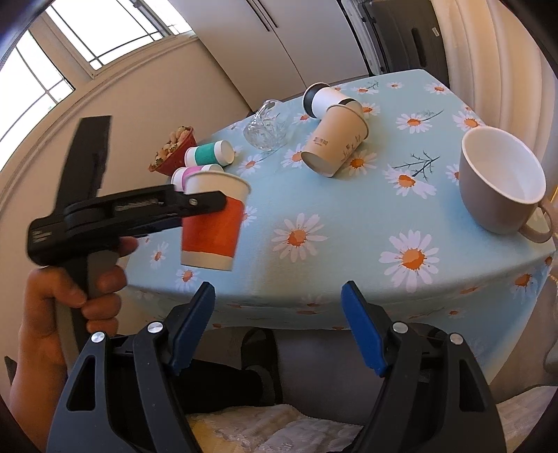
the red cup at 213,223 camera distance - 7 in
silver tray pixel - no silver tray in view
